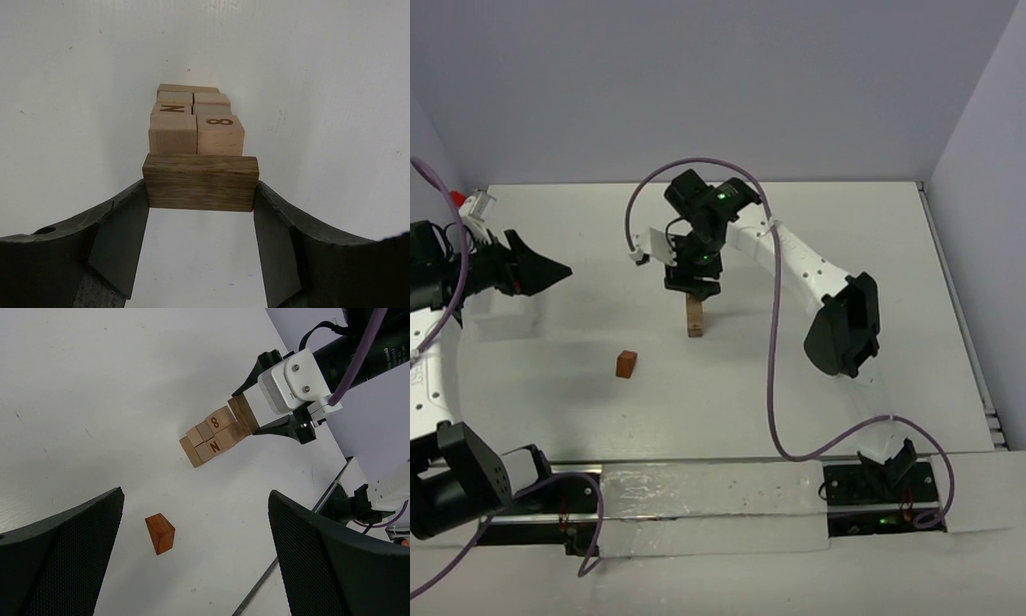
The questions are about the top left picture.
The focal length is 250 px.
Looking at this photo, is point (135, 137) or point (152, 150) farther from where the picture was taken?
point (135, 137)
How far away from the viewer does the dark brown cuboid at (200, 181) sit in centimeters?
13.5
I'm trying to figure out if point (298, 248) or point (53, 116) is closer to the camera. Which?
point (298, 248)
